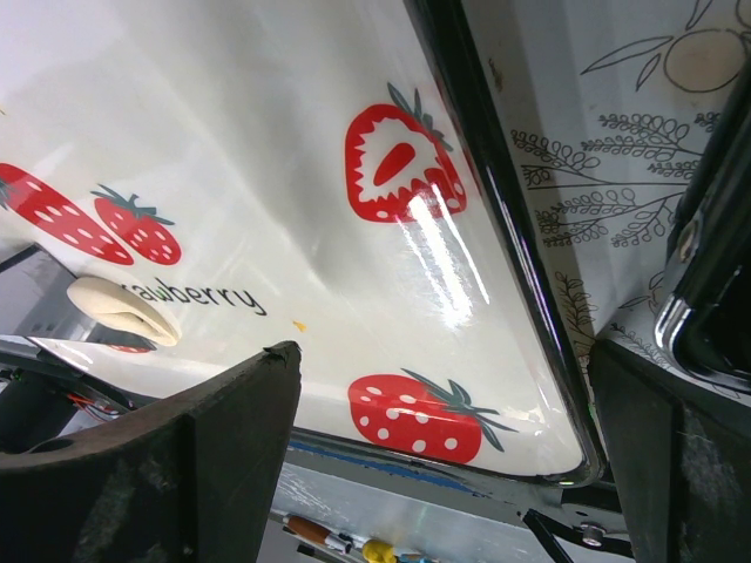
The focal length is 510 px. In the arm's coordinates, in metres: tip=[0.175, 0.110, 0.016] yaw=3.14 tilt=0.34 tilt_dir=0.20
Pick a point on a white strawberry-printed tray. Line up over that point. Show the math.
White strawberry-printed tray: at (205, 141)
Going straight down, the gripper lands at: (458, 313)
Offset right in the picture ≈ -0.069 m
Offset up in the picture ≈ 0.049 m
Picture right, in the arm's axes = (cos(yaw), sin(yaw)) = (cos(3.14), sin(3.14)) = (-1.000, 0.002)
Picture up, in the arm's axes = (-sin(yaw), cos(yaw)) = (-0.002, -1.000)
Move = offset right × picture right + offset up × picture up = -0.069 × (-1.000, 0.002) + 0.049 × (-0.002, -1.000) = (0.069, -0.049) m
New position = tip + move = (0.175, 0.110) + (0.069, -0.049) = (0.244, 0.061) m
Distance to move = √(0.069² + (-0.049)²) = 0.085 m
Lined up before the move (within 0.02 m)? 0.085 ≥ 0.02, so no
